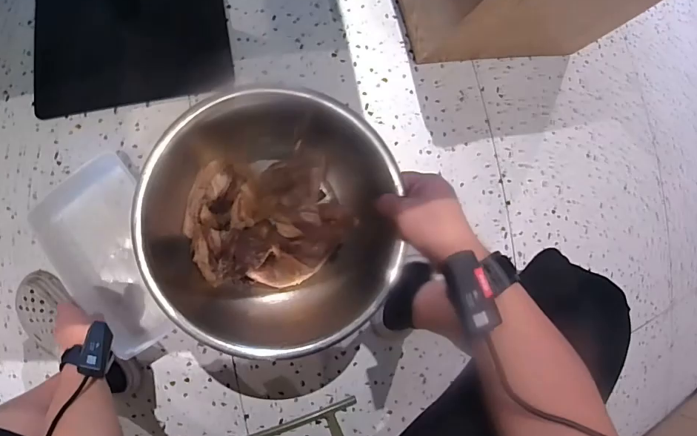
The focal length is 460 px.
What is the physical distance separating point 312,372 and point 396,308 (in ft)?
0.625

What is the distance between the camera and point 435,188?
457mm

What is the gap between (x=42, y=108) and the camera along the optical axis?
68.4cm

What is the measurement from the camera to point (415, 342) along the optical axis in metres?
0.854

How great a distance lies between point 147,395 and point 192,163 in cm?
47.1

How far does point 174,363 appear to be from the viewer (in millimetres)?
734

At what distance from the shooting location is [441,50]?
32.64 inches

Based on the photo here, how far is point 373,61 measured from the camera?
0.851 m

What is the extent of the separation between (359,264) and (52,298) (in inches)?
20.17

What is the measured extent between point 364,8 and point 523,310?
0.703m

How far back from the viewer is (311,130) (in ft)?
1.893

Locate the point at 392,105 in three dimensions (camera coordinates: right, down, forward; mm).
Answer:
(87, -213, 856)

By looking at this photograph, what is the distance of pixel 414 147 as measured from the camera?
0.865m

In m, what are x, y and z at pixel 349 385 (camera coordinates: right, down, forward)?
(0.011, 0.314, 0.818)

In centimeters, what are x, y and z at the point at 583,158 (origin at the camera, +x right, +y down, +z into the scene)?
(56.4, -12.2, 97.2)

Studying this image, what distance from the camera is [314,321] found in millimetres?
557

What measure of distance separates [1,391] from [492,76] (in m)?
1.188
